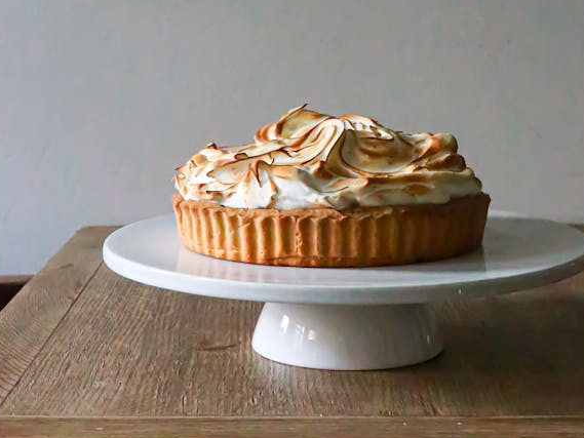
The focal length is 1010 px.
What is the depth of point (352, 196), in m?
0.821
